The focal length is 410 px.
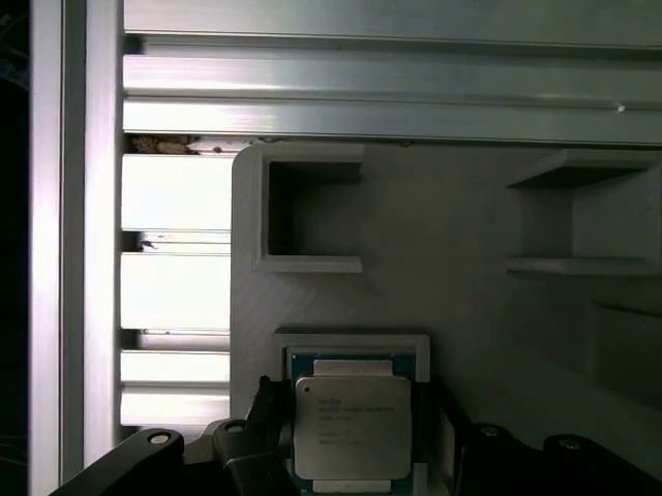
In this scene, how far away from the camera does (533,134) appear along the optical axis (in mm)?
167

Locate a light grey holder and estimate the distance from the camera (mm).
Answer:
[433, 257], 161 mm

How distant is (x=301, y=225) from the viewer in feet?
0.526

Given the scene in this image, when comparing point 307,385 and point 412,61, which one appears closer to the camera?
point 307,385

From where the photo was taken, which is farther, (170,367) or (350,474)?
(170,367)

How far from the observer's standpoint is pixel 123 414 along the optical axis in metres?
0.167

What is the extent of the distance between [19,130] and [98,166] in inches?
1.56

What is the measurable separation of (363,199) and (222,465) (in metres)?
0.105

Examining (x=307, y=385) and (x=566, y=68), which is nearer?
(x=307, y=385)

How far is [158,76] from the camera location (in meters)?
0.165

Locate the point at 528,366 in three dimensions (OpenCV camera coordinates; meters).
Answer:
(0.079, 0.044, 0.162)

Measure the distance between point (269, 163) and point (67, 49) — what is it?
0.113 m

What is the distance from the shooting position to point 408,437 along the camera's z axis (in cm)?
14.6

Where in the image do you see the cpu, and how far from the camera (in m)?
[353,429], 0.147 m

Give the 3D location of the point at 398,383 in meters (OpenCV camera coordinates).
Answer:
(0.025, 0.046, 0.147)

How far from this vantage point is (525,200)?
0.528 feet

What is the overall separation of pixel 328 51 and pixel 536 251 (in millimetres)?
116

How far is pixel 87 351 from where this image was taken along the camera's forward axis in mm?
167

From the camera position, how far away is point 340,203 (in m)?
0.161
